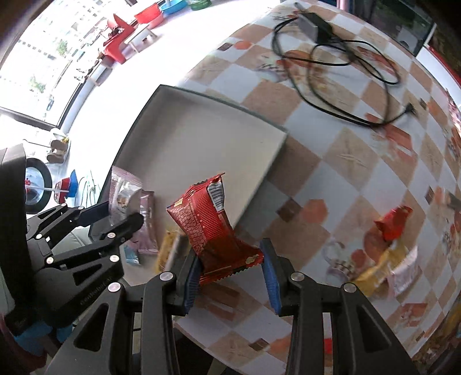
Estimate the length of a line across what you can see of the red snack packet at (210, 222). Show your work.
Real size ≈ 5.8 cm
Opposite edges: (193, 185), (233, 273)
Size in pixels = √((233 − 193)² + (273 − 185)²) = 97 px
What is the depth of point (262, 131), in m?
0.205
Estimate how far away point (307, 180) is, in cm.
19.5
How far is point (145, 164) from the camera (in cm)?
24.8
